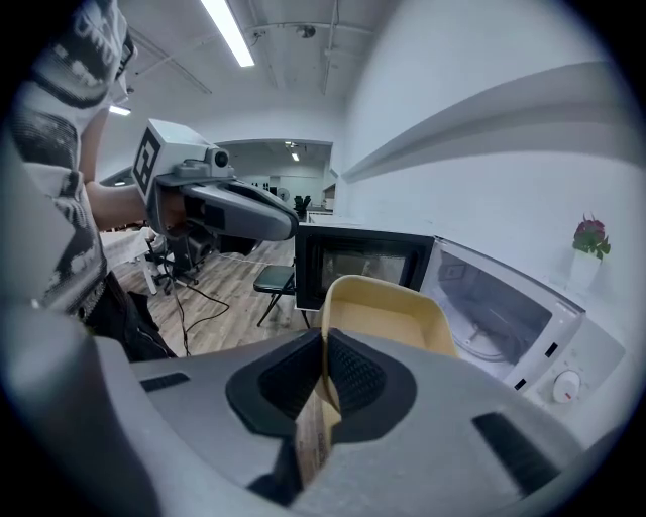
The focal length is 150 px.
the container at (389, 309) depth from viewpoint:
168 millimetres
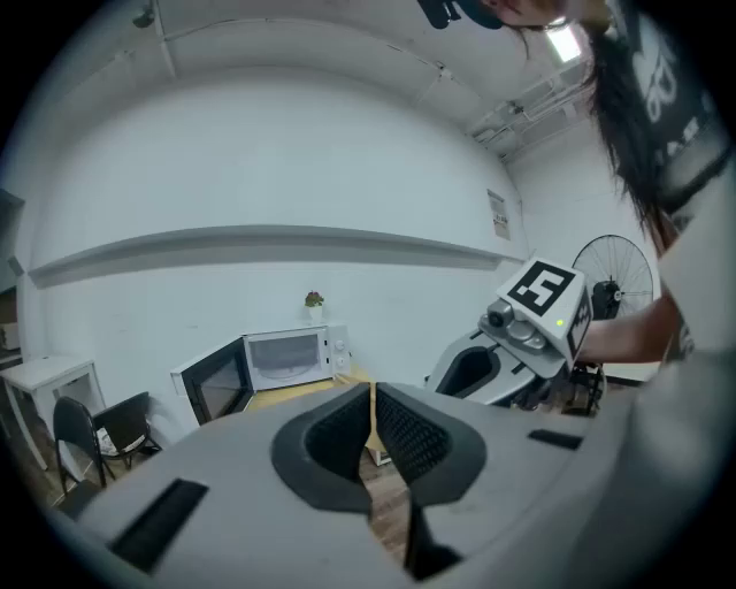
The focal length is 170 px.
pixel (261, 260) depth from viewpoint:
918 millimetres
